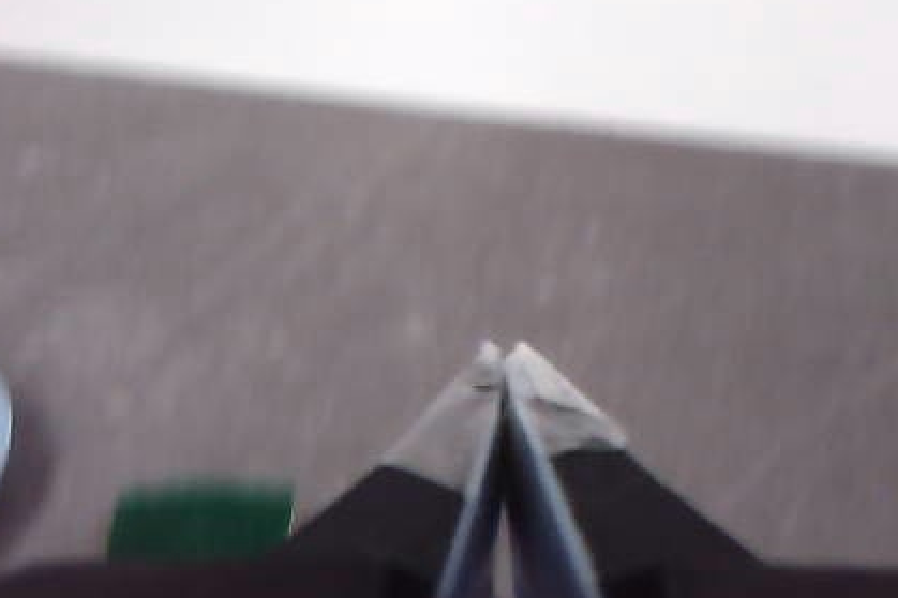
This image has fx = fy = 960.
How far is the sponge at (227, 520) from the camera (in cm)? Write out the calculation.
Physical size ≈ 6.8 cm
Opposite edges: (110, 520), (292, 520)
Size in the image = 292 - 110 = 182 px
Depth = focal length * physical size / size in the image = 960 * 6.8 / 182 = 35.9 cm
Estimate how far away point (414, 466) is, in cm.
9.6
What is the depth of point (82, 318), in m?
0.54
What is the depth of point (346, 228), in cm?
63.5
